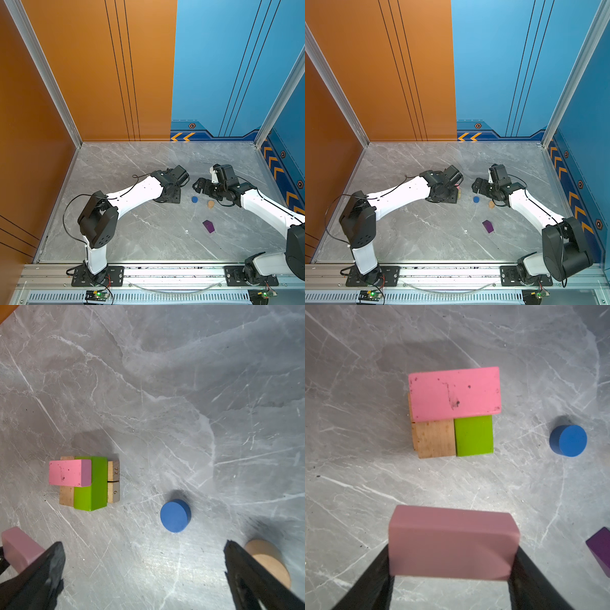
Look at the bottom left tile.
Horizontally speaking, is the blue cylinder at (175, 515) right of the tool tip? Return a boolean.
True
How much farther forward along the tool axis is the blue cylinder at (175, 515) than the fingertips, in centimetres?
Something like 6.9 centimetres.
